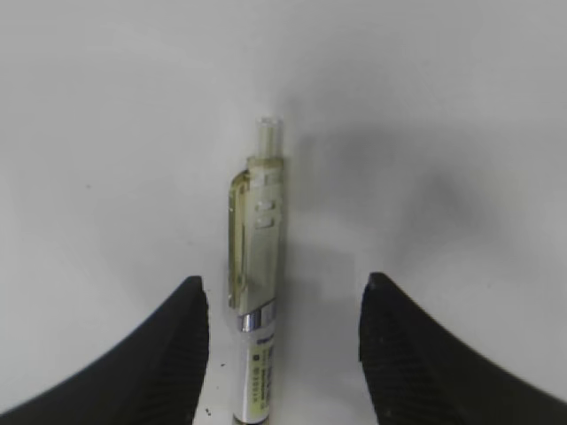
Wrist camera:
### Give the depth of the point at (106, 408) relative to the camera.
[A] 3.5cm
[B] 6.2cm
[B]

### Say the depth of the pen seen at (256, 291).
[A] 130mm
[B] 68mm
[A]

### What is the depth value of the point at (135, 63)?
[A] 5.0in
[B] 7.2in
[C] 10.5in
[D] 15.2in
[A]

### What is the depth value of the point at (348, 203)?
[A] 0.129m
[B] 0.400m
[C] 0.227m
[A]

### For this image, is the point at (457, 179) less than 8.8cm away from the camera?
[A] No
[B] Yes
[A]

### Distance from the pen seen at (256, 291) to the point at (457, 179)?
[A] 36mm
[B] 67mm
[B]

